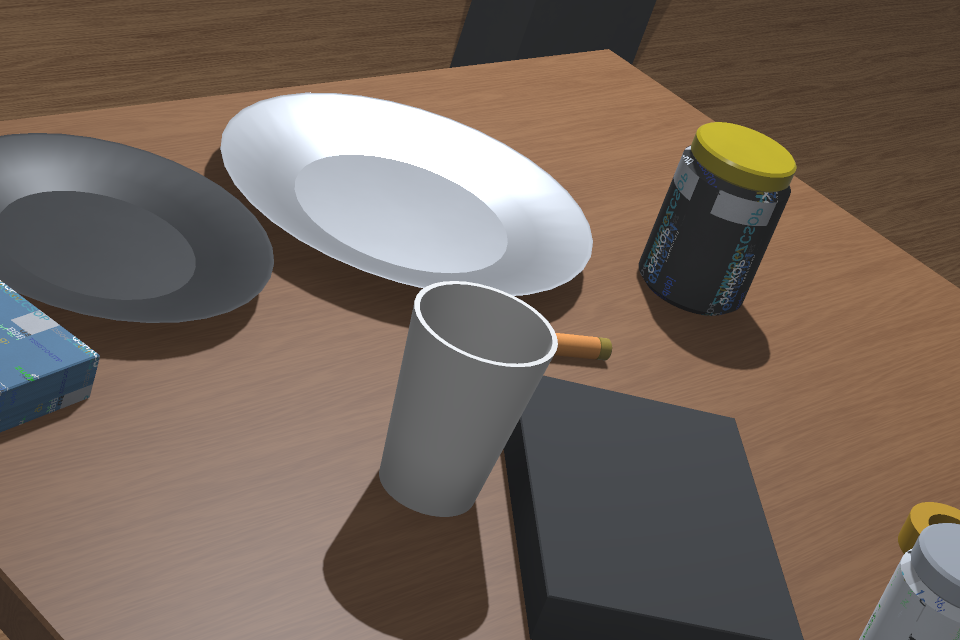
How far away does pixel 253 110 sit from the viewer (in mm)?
1412

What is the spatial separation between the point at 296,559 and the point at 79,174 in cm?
36.8

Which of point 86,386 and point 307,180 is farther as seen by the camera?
point 307,180

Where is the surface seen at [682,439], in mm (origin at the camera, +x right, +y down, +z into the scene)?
(121, 71, 1199)

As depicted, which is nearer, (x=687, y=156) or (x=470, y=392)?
(x=470, y=392)

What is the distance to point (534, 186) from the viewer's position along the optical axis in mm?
1459

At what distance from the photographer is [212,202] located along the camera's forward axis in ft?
4.259

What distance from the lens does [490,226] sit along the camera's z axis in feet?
4.642

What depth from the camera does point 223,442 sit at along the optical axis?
1.108 meters

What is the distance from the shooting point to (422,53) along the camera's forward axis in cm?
381.9

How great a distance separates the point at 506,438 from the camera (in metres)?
1.096

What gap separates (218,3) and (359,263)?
253.4 cm

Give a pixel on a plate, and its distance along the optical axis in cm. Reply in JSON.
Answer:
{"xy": [405, 193], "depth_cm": 141.8}

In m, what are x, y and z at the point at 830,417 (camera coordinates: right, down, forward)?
(0.234, 0.065, 1.341)

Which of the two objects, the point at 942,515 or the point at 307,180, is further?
the point at 307,180

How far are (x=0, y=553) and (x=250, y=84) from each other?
256.0 centimetres

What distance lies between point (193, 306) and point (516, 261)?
0.890 ft

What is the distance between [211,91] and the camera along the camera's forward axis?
11.177 ft

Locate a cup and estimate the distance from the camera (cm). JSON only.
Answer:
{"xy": [460, 393], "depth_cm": 105.8}
